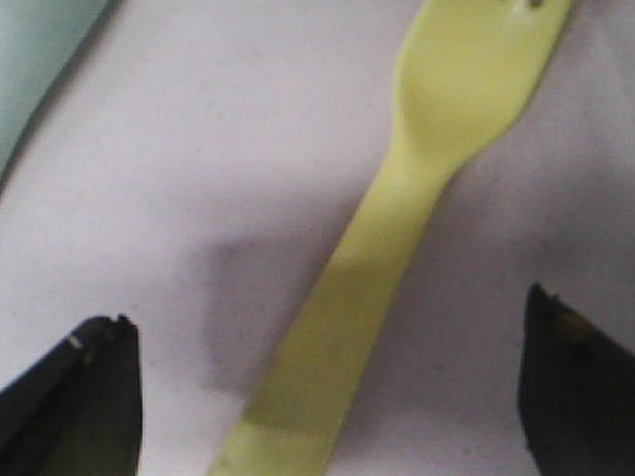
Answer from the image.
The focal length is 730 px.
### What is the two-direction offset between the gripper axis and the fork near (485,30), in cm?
2.9 cm right; 4.7 cm up

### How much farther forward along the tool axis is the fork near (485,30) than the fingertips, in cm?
3.6 cm

